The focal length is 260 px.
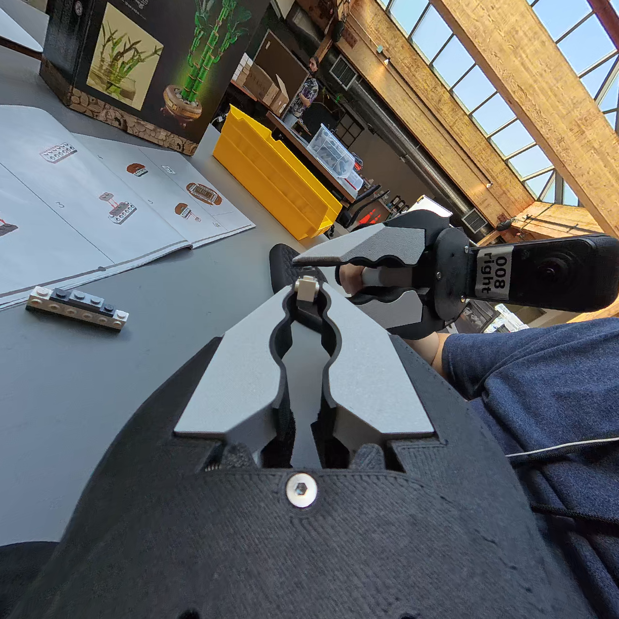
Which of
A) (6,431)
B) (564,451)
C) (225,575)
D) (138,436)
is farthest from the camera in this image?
(564,451)

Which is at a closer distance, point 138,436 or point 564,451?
point 138,436

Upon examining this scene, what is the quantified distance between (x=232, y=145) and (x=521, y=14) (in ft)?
15.621

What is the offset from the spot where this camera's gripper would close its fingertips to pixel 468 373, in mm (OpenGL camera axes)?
(235, -108, -228)

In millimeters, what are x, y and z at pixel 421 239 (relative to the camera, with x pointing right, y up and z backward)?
(80, 50, -185)

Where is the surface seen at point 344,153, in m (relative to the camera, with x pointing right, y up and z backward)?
(0.263, 1.173, -1.954)

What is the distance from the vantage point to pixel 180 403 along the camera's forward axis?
71 millimetres

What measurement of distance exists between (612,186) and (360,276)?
551.0 centimetres

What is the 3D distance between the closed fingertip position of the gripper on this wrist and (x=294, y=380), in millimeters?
153

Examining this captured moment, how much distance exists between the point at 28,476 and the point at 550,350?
43.4 centimetres

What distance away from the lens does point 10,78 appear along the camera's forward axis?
27.5 cm

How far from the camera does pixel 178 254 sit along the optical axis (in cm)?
27.9

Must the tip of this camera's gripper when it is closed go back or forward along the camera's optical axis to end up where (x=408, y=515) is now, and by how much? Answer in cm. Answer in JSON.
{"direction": "back", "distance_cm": 10.6}

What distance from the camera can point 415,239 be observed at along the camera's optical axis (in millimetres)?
182

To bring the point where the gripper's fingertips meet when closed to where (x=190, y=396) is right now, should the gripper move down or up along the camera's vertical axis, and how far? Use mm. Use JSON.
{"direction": "down", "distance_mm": 39}

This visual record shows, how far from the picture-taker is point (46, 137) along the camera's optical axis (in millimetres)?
235

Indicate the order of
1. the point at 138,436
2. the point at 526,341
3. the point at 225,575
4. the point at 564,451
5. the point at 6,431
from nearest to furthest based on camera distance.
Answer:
the point at 225,575 → the point at 138,436 → the point at 6,431 → the point at 564,451 → the point at 526,341

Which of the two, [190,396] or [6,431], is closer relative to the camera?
[190,396]

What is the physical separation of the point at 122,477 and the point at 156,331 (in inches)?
6.58

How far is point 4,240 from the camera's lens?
6.64 inches

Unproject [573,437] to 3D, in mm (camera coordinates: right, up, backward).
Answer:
(221, -107, -218)

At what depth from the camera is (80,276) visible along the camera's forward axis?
0.188 metres

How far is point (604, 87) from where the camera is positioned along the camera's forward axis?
430.7cm

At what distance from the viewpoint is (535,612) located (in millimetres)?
37

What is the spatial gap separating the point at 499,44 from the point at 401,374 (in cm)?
503.0

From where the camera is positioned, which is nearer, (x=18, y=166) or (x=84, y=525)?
(x=84, y=525)

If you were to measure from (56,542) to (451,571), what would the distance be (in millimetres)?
146
